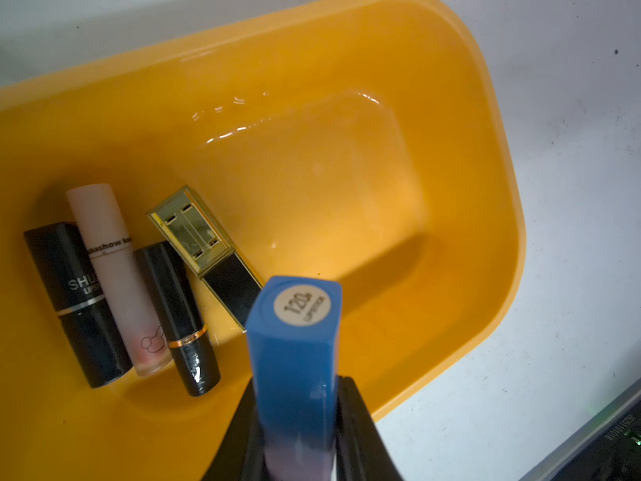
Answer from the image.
1. Which one is farther, camera-wise: the blue lipstick @ (292, 333) or the square gold-and-black case @ (206, 245)? Tell me briefly.
The square gold-and-black case sits farther back.
2. the storage box @ (476, 187) vs the pale pink tube @ (113, 267), which is further away
Tell me briefly.
The more distant is the storage box.
3. How wide is the round label @ (300, 309) where the fingers would close on it? Tell me briefly.
I'd say 1.3 cm.
4. From the storage box @ (476, 187), how far is the fat black tube @ (75, 307)? Tell me briefly.
That's roughly 21.4 cm.
5. How long is the pale pink tube @ (113, 267), as best you can tell? Tell me briefly.
Around 9.2 cm long.
6. Which is the more faraway one, the round label @ (300, 309) or the slim black tube @ (178, 311)? Tell me briefly.
The slim black tube is farther.
